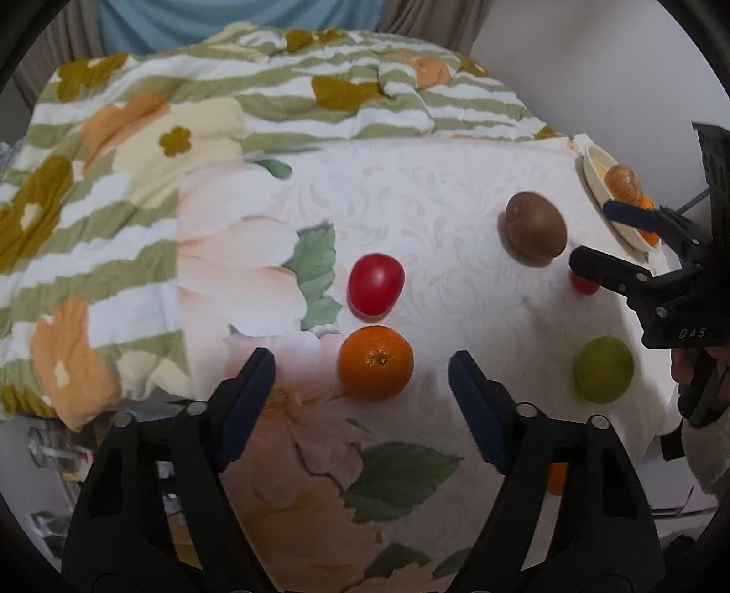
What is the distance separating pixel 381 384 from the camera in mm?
120

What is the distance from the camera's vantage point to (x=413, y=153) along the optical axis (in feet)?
0.752

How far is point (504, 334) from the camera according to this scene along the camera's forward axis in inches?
6.76

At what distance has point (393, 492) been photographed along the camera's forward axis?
0.394ft

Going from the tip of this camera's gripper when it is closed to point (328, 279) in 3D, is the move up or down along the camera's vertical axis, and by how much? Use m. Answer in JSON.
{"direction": "up", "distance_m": 0.034}

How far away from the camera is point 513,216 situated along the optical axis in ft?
0.613

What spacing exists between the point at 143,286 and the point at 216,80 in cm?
53.1

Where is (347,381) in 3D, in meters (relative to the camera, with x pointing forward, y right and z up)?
(0.124, -0.007, -0.047)

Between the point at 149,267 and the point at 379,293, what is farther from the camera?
the point at 149,267

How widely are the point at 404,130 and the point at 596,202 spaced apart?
0.339 m

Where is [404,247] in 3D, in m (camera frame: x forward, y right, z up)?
(0.185, 0.027, 0.021)

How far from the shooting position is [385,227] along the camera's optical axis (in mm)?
189

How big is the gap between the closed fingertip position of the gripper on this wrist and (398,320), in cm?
4.0

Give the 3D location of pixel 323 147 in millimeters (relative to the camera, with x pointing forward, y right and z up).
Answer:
(216, -33, 110)

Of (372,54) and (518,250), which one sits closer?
(518,250)

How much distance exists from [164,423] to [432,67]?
3.247ft

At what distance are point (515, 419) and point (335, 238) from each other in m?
0.145

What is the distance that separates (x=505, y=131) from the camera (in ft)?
1.842

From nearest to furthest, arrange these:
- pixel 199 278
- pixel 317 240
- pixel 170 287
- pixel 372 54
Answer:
1. pixel 199 278
2. pixel 317 240
3. pixel 170 287
4. pixel 372 54

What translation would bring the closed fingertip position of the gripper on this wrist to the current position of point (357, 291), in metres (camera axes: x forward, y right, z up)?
(0.016, -0.003, 0.029)

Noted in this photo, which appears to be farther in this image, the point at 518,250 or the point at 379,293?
the point at 518,250

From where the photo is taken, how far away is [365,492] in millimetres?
118

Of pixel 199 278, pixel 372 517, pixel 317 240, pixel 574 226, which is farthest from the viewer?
pixel 574 226

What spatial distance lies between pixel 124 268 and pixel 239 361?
34.5 centimetres

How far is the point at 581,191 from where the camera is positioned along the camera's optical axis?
28.0 centimetres

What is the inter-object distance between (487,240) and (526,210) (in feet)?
0.132

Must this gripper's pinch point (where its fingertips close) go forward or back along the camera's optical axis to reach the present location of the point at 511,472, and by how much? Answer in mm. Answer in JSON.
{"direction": "back", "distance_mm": 82}
